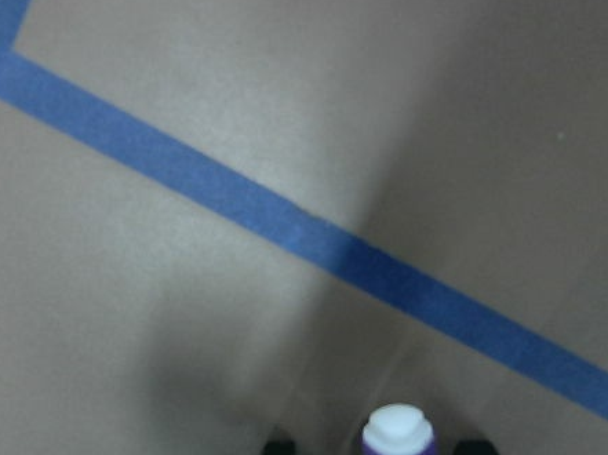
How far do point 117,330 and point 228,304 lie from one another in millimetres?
25

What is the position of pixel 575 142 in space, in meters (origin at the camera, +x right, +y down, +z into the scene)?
(0.055, -0.017, 0.129)

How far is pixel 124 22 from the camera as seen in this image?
127 mm

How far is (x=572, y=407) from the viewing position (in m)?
0.142

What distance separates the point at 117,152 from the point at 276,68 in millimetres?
37

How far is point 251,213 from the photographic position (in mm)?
135

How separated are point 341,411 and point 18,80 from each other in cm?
9.8

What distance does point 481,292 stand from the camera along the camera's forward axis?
13.7 cm

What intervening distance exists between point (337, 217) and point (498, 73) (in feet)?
0.141

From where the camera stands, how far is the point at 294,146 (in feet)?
0.430

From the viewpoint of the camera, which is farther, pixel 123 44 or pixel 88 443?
pixel 88 443

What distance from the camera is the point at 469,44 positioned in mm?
125

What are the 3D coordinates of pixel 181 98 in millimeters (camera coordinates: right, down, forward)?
(-24, -26, 130)

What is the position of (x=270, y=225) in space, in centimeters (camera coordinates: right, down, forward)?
(-0.7, 0.0, 13.5)

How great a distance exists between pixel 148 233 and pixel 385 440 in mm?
67

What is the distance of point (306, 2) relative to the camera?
0.125m

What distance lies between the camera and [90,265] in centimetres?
13.9

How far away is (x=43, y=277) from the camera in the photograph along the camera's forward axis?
14.0 centimetres

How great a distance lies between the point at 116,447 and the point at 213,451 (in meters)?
0.022
